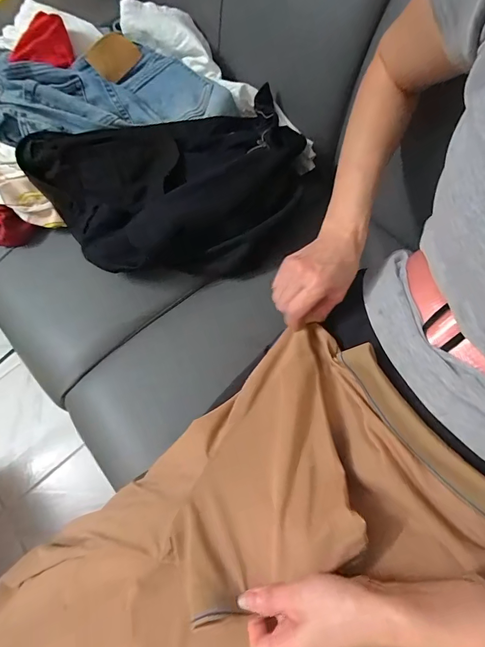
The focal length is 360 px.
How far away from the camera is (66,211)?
575 mm

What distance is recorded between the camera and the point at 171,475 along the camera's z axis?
1.236 feet

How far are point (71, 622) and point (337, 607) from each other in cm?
29.2

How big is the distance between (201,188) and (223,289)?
16.1 cm

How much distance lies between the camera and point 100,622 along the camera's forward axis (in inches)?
13.10

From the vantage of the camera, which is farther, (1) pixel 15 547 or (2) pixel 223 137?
(1) pixel 15 547

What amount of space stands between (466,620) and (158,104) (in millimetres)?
723

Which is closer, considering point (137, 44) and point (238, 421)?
point (238, 421)

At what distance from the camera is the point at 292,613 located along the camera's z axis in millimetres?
277

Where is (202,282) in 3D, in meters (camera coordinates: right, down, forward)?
(-0.065, -0.065, 0.584)

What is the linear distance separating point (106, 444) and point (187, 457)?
0.851 feet

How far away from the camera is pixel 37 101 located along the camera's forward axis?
551 mm

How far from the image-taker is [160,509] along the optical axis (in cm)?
36.2

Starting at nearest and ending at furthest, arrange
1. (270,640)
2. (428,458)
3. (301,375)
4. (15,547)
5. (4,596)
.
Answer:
(270,640)
(428,458)
(301,375)
(4,596)
(15,547)

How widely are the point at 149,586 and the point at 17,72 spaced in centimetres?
70.4

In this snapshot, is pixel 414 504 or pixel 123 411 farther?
pixel 123 411

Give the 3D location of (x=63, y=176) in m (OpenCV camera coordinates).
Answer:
(-0.273, -0.225, 0.553)

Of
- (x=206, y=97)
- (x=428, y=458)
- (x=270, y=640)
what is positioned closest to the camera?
(x=270, y=640)

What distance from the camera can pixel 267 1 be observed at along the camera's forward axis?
0.626m

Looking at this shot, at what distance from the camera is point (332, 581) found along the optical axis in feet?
0.915

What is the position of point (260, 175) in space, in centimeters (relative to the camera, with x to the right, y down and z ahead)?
(2.7, -21.7, 53.0)

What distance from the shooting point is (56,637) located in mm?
397

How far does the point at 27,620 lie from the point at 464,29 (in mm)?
706
